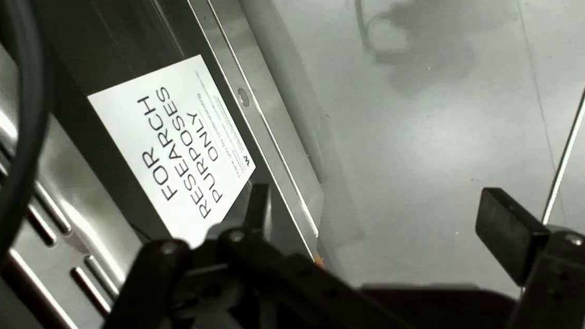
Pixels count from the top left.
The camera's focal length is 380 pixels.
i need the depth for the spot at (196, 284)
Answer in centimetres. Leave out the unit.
11.3
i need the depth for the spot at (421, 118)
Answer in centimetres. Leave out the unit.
101.1
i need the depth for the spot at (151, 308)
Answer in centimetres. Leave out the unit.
8.7
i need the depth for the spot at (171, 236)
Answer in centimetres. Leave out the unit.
42.4
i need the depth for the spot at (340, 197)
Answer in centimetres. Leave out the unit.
116.2
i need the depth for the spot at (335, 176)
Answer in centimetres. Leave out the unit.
113.4
